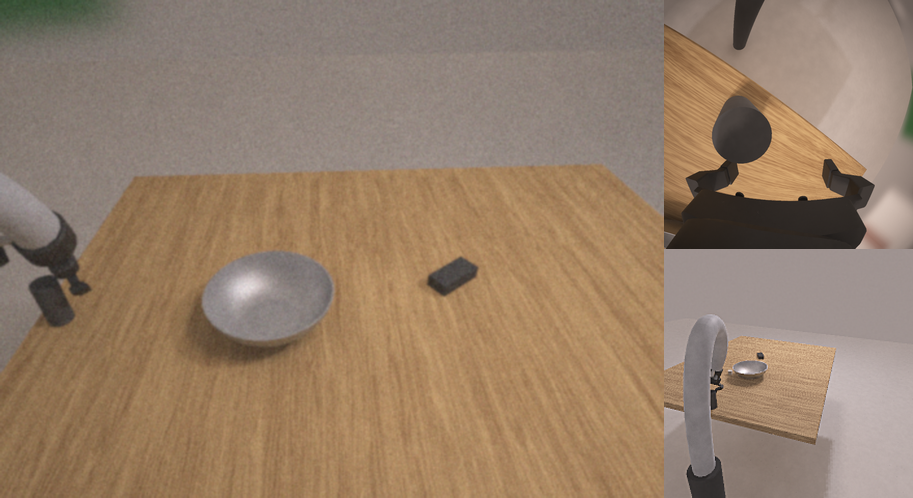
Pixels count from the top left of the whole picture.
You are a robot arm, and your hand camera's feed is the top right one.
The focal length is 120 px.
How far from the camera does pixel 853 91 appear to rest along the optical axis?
49.53 inches

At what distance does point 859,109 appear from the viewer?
1.410 meters

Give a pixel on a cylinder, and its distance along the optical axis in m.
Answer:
(741, 131), 0.069 m

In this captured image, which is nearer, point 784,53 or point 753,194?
point 753,194

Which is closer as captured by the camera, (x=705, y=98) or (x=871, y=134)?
(x=705, y=98)

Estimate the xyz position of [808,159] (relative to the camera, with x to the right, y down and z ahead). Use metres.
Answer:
(0.036, 0.064, 0.210)

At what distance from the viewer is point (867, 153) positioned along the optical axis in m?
2.004

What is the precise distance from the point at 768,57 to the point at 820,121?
74.9 cm

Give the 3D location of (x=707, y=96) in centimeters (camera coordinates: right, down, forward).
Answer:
(-9.1, -3.2, 11.3)

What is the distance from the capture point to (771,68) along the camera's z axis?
31.91 inches

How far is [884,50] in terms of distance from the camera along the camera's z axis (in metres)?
1.388

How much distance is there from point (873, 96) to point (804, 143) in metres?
1.873

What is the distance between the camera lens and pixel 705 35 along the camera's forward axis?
20.68 inches

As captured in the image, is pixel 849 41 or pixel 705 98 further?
pixel 849 41

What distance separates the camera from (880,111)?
1758mm

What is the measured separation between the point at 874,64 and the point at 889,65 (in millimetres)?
816

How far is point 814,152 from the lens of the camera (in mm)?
210

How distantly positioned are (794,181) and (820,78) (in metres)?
0.991
